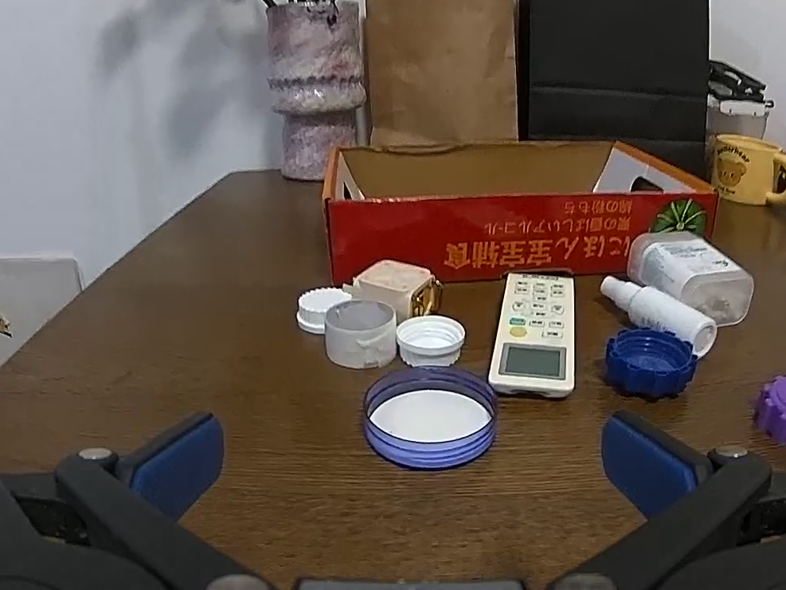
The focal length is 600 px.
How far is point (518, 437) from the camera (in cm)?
29.1
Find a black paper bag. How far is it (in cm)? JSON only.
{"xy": [614, 24], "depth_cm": 71.0}
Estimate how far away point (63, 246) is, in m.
0.980
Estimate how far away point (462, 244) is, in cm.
45.6
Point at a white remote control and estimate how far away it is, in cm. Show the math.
Location: (534, 359)
Opposite edges: (497, 332), (574, 338)
Apparent span = √((574 - 497)² + (338 - 332)²) = 77 px
True span ≈ 4.7 cm
Distance = focal length · true span / apparent span = 600 · 4.7 / 77 = 36.6 cm
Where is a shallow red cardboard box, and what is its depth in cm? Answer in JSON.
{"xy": [494, 208], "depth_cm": 44.7}
